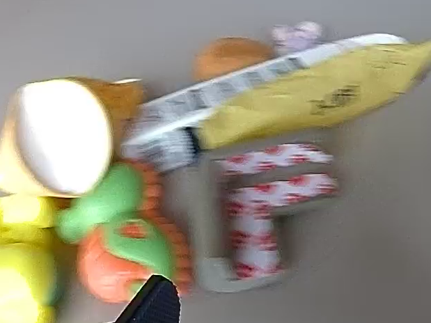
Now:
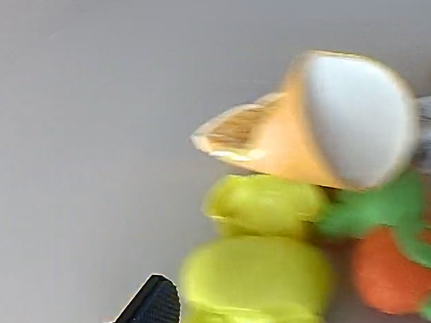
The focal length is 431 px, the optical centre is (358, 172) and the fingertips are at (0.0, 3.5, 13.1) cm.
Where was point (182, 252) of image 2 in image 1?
out of view
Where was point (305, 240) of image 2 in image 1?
[43, 244]
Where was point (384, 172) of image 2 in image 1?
[91, 177]
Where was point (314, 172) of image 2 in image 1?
[32, 186]
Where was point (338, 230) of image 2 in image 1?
[72, 232]
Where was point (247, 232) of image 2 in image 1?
[8, 242]
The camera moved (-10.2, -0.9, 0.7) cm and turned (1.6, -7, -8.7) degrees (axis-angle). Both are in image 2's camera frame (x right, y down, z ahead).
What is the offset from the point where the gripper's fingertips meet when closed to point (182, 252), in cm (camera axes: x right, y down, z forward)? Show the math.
Match in image 1: out of view, so can't triangulate
Depth by eye ~ 17.2 cm
Right of the camera ~ -7.6 cm
Down from the camera ~ 3.5 cm
From the fingertips = (right, down, depth) - fingertips = (-7.6, 3.5, 17.2) - (0.0, 3.5, 13.1) = (-7.6, 0.0, 4.1) cm
Is that point where the fingertips would close? no
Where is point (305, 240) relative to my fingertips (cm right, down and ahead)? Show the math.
Match in image 1: (43, 244)
Lens distortion: too large to triangulate
Depth by eye ~ 16.1 cm
Right of the camera = (x - centre x) * depth / focal length = (305 - 358) * 16.1 / 431 = -2.0 cm
Down from the camera = (y - centre y) * depth / focal length = (240 - 172) * 16.1 / 431 = 2.5 cm
From the fingertips = (right, down, depth) - fingertips = (-2.0, 2.5, 16.1) - (0.0, 3.5, 13.1) = (-2.0, -1.0, 3.0) cm
Is that point where the fingertips would close? no
